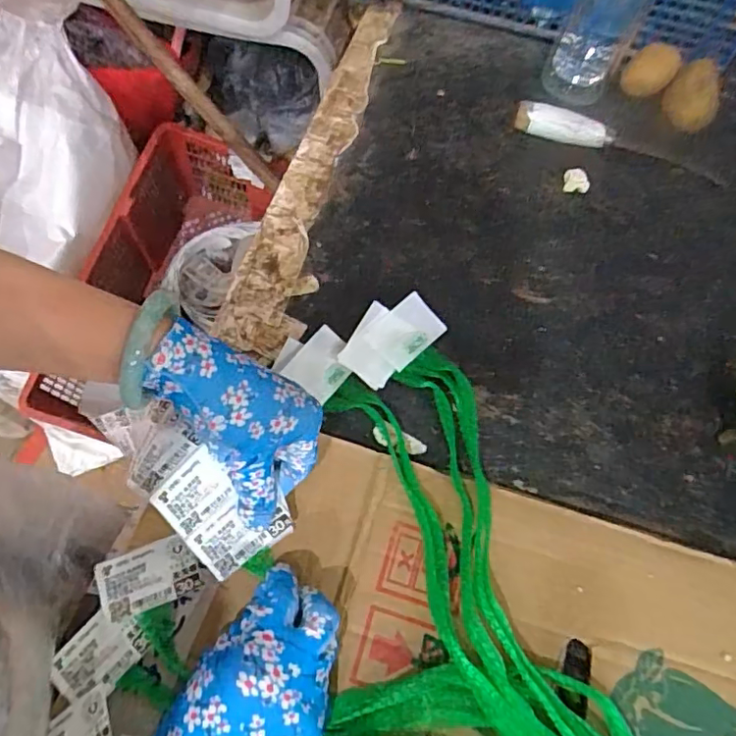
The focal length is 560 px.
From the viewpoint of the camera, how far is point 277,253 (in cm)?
47.1

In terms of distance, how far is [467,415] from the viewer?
420 millimetres

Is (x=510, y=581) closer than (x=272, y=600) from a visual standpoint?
No

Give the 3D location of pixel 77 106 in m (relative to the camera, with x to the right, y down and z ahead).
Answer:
(-0.371, -0.333, 0.718)

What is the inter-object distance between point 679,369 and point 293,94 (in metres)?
0.677

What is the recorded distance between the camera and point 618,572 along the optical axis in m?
0.379

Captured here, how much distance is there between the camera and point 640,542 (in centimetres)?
38.6

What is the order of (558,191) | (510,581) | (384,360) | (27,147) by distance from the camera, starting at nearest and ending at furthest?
(510,581) → (384,360) → (558,191) → (27,147)

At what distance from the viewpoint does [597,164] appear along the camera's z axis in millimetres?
516

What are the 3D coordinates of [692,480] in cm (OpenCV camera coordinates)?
(24.2, 8.4, 42.1)

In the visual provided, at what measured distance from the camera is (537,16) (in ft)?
1.829

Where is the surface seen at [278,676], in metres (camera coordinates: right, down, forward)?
(-0.047, 0.161, 0.289)

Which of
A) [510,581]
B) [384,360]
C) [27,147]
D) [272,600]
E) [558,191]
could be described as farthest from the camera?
[27,147]

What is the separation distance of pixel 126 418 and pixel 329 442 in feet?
0.850

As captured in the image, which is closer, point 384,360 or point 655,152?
point 384,360

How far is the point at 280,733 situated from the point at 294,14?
0.677 m

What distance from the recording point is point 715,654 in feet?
1.198

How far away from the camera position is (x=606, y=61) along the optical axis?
545 mm

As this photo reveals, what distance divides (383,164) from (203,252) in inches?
17.31

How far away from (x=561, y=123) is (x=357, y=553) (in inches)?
16.38

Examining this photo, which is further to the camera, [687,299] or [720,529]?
[687,299]

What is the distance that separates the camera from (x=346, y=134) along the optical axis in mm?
522

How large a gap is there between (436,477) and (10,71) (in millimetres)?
736
